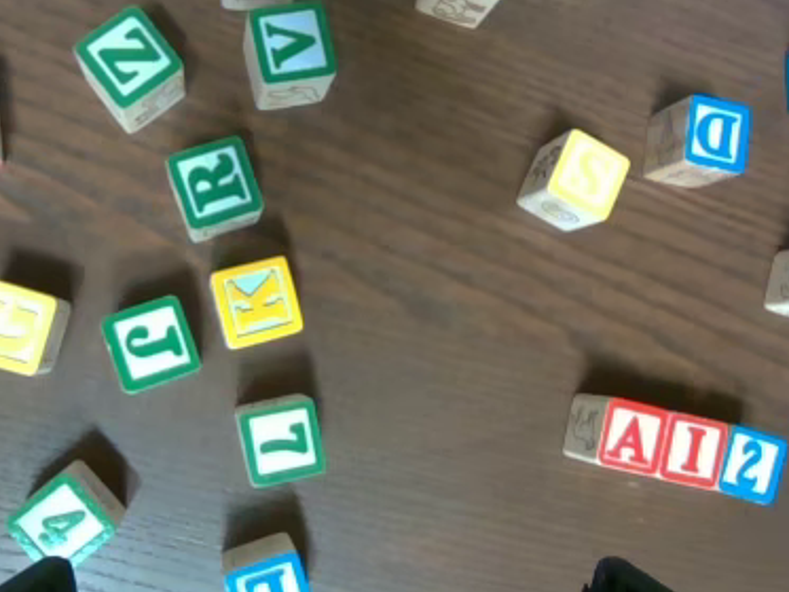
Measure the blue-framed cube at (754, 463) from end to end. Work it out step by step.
Physical size ≈ 2.9 cm
Edges: (746, 499), (761, 435)
Size in pixels = √((761 − 746)² + (499 − 435)²) = 66 px
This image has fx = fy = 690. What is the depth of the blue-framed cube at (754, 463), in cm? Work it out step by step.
Distance from the camera = focal length × physical size ÷ size in pixels = 690 × 2.9 ÷ 66 = 30.3 cm
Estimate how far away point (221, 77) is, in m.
0.291
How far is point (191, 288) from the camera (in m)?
0.289
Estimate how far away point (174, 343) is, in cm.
25.9
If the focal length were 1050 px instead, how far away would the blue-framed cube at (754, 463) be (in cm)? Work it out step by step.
Distance from the camera = focal length × physical size ÷ size in pixels = 1050 × 2.9 ÷ 66 = 46.1 cm
